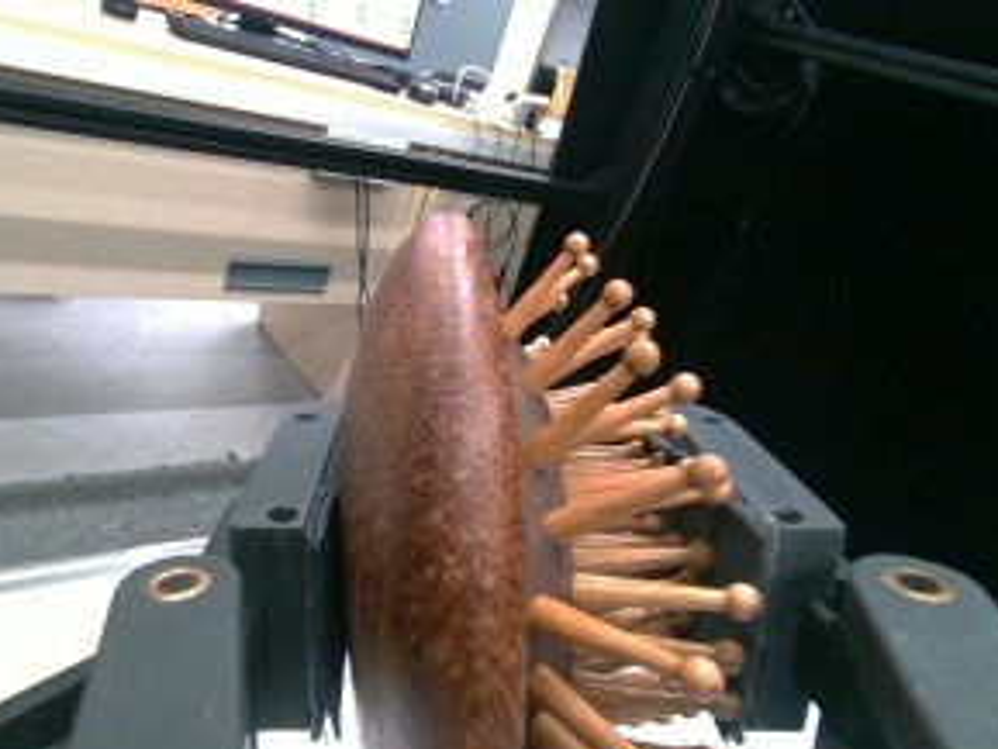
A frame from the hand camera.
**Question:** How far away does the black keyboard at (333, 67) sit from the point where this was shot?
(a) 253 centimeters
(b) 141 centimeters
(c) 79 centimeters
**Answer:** b

